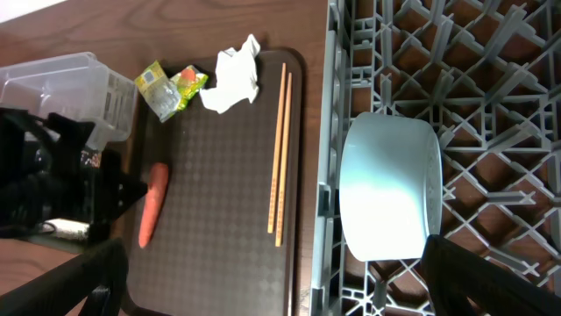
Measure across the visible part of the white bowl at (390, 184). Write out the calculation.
True size: about 9.9 cm
Opposite edges: (390, 116), (390, 259)
Size in the image = 259 - 116 = 143 px
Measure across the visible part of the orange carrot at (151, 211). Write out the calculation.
True size: about 13.5 cm
Opposite edges: (145, 246), (161, 163)
Size in the image = sqrt((161 - 145)^2 + (246 - 163)^2) = 85 px
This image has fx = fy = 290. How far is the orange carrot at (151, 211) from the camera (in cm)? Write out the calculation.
Depth = focal length * true size / size in the image = 290 * 13.5 / 85 = 46.1 cm
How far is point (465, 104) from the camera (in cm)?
31.4
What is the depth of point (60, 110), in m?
0.598
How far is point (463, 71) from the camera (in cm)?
32.5
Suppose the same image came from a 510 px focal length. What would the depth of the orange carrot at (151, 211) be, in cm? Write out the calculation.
Depth = focal length * true size / size in the image = 510 * 13.5 / 85 = 81.0 cm
